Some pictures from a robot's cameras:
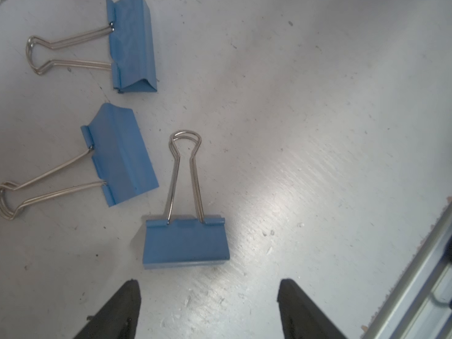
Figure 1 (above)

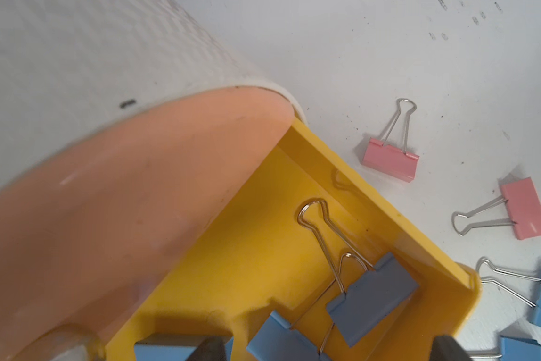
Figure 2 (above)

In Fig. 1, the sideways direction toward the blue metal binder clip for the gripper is left.
